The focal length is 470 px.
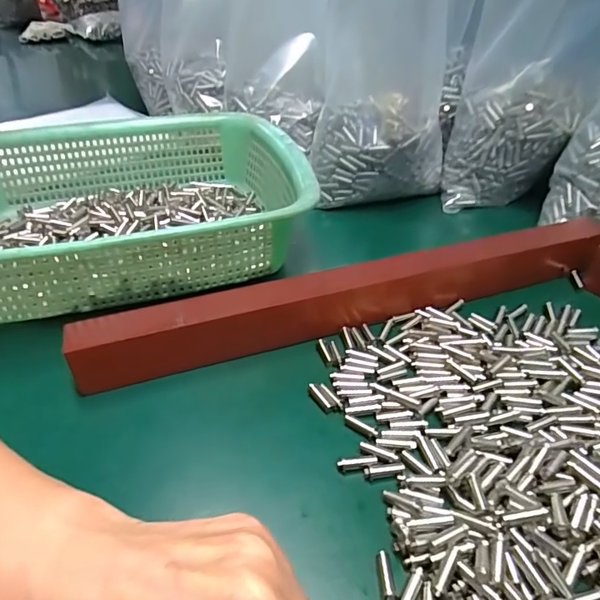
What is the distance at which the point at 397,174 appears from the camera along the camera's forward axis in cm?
45.8

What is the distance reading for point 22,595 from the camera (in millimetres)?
147

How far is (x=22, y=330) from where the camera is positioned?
0.334 metres

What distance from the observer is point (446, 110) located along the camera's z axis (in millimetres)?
526

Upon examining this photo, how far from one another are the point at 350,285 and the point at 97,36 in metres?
1.155

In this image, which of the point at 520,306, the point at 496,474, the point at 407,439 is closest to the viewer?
the point at 496,474

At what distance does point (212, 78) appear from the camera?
584 millimetres

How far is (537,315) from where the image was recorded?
341 millimetres

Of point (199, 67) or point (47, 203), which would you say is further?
point (199, 67)

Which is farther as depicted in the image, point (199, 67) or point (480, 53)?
point (199, 67)

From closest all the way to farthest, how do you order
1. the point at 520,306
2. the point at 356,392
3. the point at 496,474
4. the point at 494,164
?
the point at 496,474 < the point at 356,392 < the point at 520,306 < the point at 494,164

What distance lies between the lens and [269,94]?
50.0 cm

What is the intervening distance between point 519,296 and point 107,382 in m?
0.299

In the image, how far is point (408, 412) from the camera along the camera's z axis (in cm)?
27.1

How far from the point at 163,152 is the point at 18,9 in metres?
1.250

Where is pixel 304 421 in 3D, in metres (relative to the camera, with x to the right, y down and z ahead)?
(0.003, 0.071, 0.277)

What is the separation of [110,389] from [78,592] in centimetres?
15.9

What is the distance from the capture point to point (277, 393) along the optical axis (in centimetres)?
29.3

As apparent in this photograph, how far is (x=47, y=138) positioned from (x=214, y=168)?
0.510ft

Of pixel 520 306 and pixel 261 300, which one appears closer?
pixel 261 300

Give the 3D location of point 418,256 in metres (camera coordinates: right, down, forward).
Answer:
(0.085, -0.031, 0.342)

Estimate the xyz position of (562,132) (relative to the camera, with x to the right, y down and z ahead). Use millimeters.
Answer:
(234, -149, 427)

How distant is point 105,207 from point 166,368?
0.161 m
